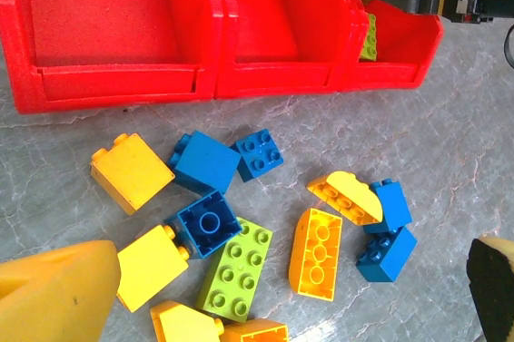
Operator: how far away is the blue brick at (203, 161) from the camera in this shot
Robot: 9.7 inches
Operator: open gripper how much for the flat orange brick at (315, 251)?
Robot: 1.5 inches
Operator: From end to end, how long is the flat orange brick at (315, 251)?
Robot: 2.5 inches
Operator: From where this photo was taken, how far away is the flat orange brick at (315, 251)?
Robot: 11.1 inches
